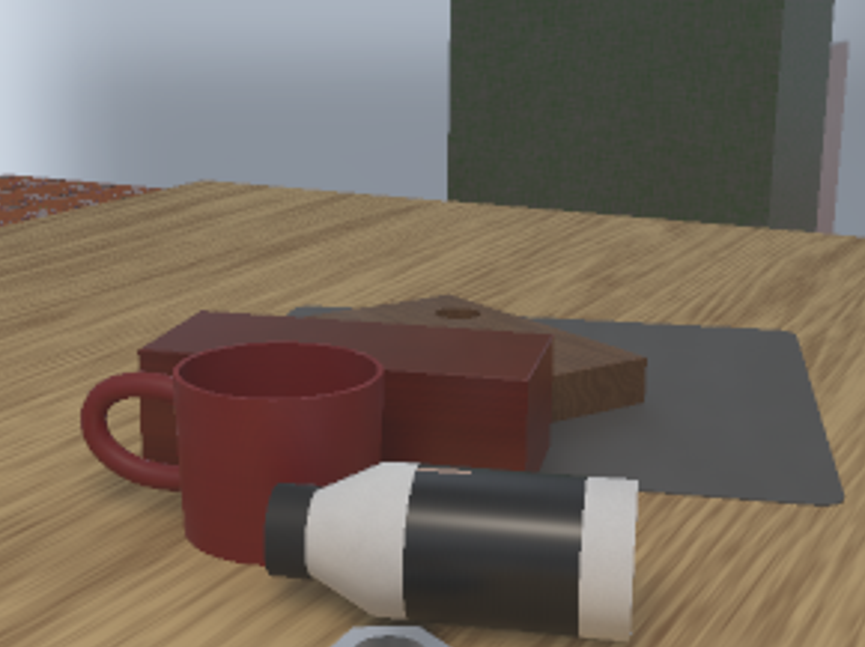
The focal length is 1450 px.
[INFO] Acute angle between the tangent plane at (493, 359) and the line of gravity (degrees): 90
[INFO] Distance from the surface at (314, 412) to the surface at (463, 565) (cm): 8.2
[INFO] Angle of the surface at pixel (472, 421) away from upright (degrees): 0
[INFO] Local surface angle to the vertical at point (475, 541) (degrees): 27
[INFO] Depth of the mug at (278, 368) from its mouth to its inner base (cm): 5.6
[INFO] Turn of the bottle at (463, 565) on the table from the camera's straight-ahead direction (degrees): 81
